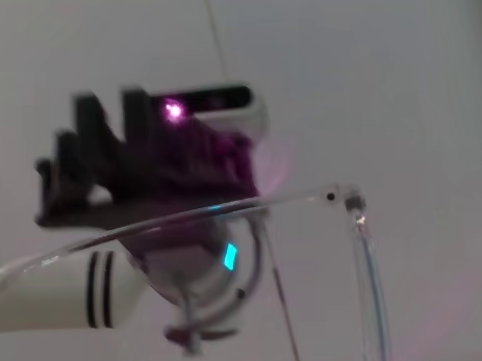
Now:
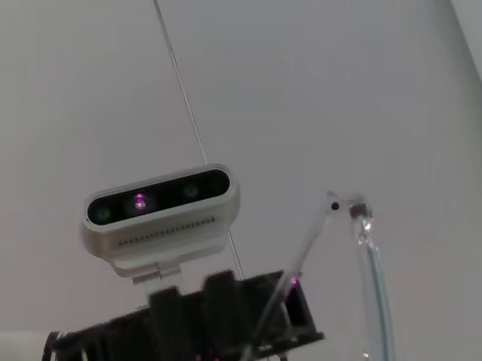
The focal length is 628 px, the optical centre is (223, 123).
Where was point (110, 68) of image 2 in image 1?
[154, 33]
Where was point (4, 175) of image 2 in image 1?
[48, 128]
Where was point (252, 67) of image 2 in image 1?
[290, 41]
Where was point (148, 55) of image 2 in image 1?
[191, 23]
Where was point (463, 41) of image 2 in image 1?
out of view
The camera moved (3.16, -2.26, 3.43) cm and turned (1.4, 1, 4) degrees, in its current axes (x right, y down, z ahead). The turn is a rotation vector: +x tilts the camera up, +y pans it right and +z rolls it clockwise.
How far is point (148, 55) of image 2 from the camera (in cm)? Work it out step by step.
In image 1: (191, 23)
Lens distortion: small
Without the rotation = (191, 23) rotated by (-1.4, -1, -4) degrees = (174, 41)
Shift in x = 174 - 148 = 26 px
Pixels from centre = 174 - 223 = -49 px
Depth = (focal length × move right - pixels from centre × move ahead) / shift = (628 × 3.16 - (-49) × 3.43) / 26 = (1984.48 - (-168.07)) / 26 = 2152.55 / 26 = 82.8 cm
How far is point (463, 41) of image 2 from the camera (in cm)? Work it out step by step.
In image 1: out of view, so can't triangulate
Depth by eye ≈ 84.8 cm
